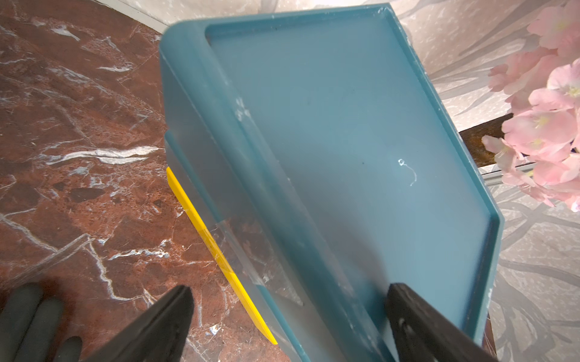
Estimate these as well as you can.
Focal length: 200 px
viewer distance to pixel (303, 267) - 7.6 cm
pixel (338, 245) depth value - 9.6 cm
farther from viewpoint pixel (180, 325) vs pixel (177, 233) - pixel (177, 233)
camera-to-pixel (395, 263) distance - 11.0 cm
